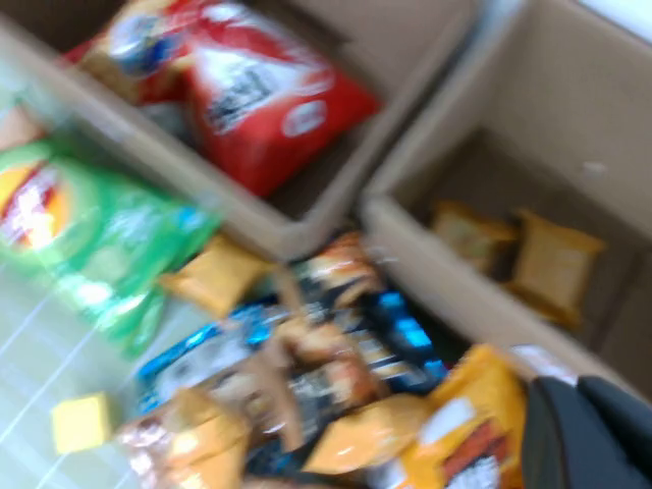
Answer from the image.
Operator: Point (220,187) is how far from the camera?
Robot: 0.398 m
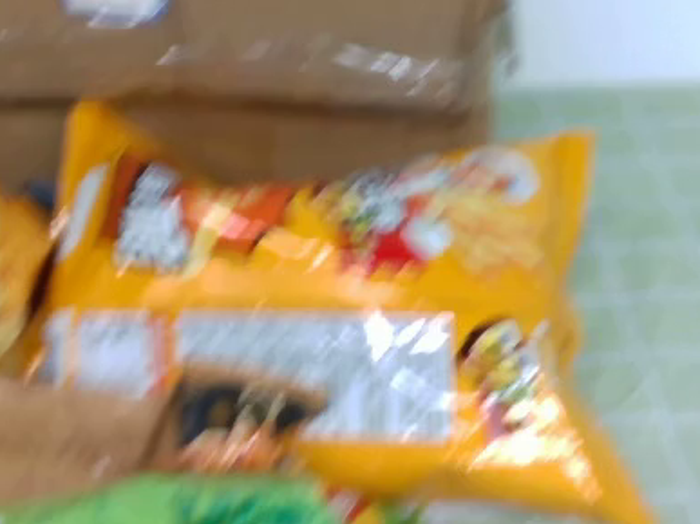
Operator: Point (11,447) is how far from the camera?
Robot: 0.377 m
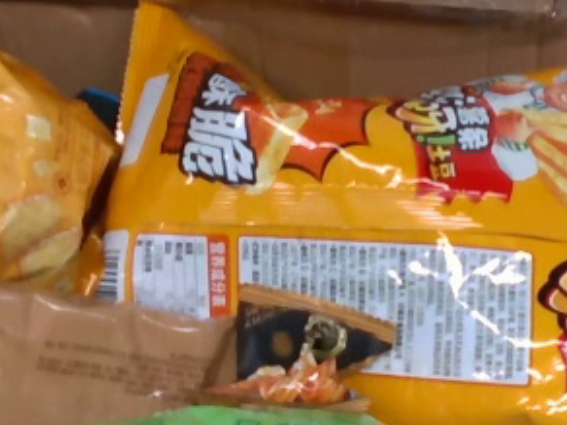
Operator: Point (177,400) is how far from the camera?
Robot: 0.387 m
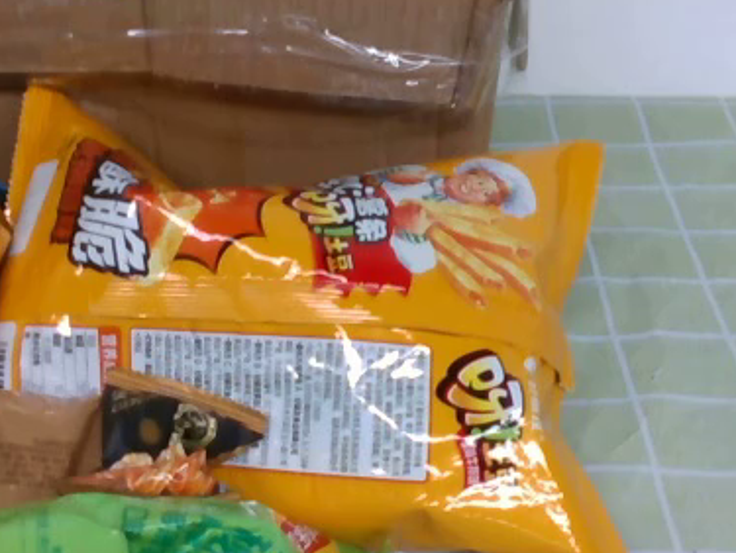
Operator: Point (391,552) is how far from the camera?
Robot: 0.400 m
